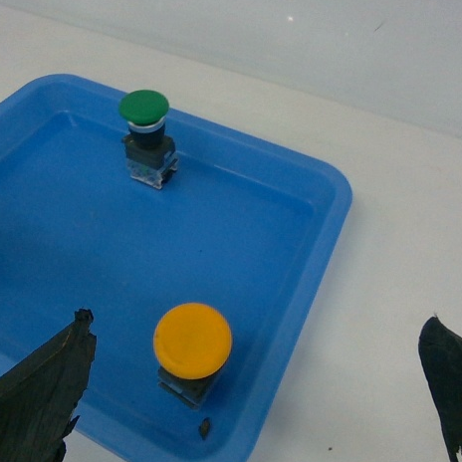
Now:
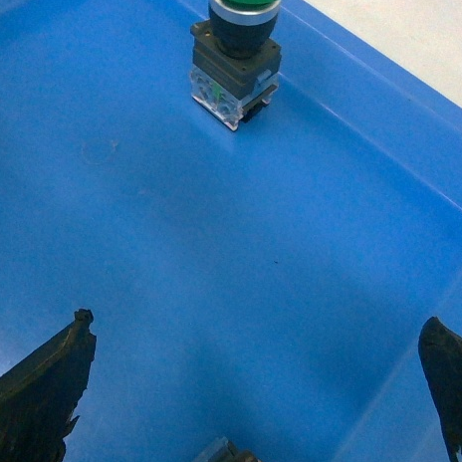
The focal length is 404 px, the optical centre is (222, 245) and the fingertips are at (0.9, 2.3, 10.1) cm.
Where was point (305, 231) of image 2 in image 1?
[214, 231]
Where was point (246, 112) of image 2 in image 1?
[164, 176]
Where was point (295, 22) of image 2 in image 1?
[178, 123]
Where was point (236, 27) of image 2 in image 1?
[145, 134]
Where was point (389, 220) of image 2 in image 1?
[262, 213]
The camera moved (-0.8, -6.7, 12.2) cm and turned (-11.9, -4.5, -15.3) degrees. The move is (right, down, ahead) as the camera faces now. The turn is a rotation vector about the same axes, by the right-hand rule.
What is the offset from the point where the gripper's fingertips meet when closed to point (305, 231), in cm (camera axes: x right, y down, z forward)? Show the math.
Same point in image 1: (214, 231)
Lens distortion: small
Without the rotation = (214, 231) rotated by (11.9, 4.5, 15.3) degrees = (261, 149)
Disparity in y = 149 − 231 = -82 px
Pixels from centre = 149 − 245 = -96 px
Depth = (focal length × move down − pixels from centre × move ahead) / disparity = (404 × (-6.7) − (-96) × 12.2) / (-82) = (-2706.8 − (-1171.2)) / (-82) = -1535.6 / (-82) = 18.7 cm
Right of the camera = (x − centre x) × depth / focal length = (305 − 222) × 18.7 / 404 = 3.8 cm
Down from the camera = (y − centre y) × depth / focal length = (231 − 245) × 18.7 / 404 = -0.6 cm
From the fingertips = (right, down, depth) − fingertips = (3.8, -0.6, 18.7) − (0.9, 2.3, 10.1) = (2.9, -2.9, 8.6) cm
If I closed now, would that point be between the fingertips? no
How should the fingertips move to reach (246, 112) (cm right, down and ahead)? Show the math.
Same point in image 1: (164, 176)
Lens distortion: small
Without the rotation = (164, 176) rotated by (11.9, 4.5, 15.3) degrees = (226, 77)
Disparity in y = 77 − 112 = -35 px
Pixels from centre = 77 − 245 = -168 px
Depth = (focal length × move down − pixels from centre × move ahead) / disparity = (404 × (-6.7) − (-168) × 12.2) / (-35) = (-2706.8 − (-2049.6)) / (-35) = -657.2 / (-35) = 18.8 cm
Right of the camera = (x − centre x) × depth / focal length = (246 − 222) × 18.8 / 404 = 1.1 cm
Down from the camera = (y − centre y) × depth / focal length = (112 − 245) × 18.8 / 404 = -6.2 cm
From the fingertips = (right, down, depth) − fingertips = (1.1, -6.2, 18.8) − (0.9, 2.3, 10.1) = (0.2, -8.5, 8.7) cm
If I closed now, would that point be between the fingertips? no
